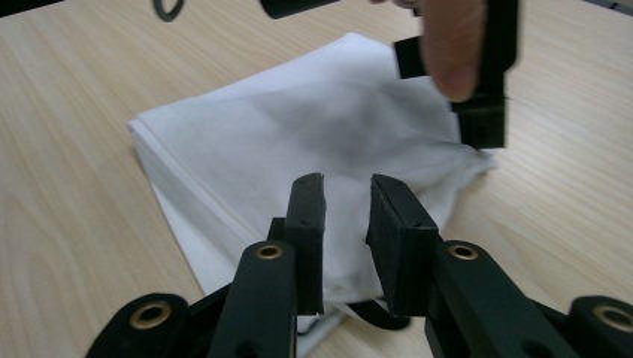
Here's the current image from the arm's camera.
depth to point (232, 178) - 17.4 centimeters
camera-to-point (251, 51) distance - 28.4 centimeters
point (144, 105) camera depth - 23.9 centimeters
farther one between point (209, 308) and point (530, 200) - point (530, 200)
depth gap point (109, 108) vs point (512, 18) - 12.5 centimeters
